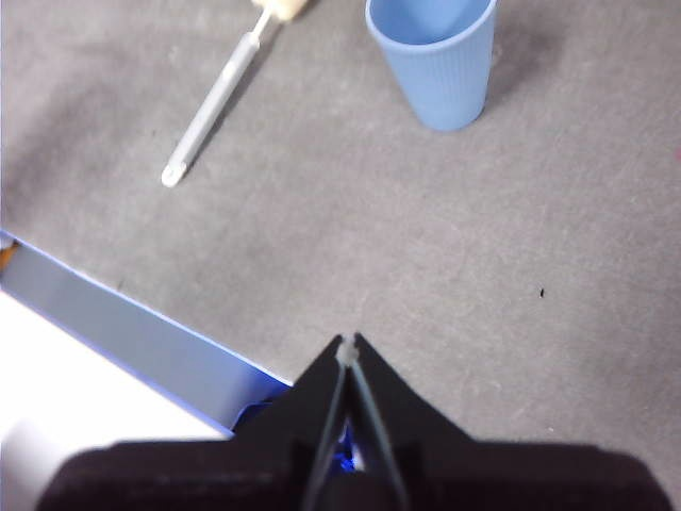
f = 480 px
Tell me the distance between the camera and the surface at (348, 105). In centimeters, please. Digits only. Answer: 42.3
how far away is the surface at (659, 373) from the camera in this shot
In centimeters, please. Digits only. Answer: 28.8
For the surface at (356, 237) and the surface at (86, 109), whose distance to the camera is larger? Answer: surface at (86, 109)
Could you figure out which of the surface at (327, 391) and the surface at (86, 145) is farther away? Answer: surface at (86, 145)
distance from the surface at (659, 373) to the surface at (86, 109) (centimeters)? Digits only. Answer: 57.9
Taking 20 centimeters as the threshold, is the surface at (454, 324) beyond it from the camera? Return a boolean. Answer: True
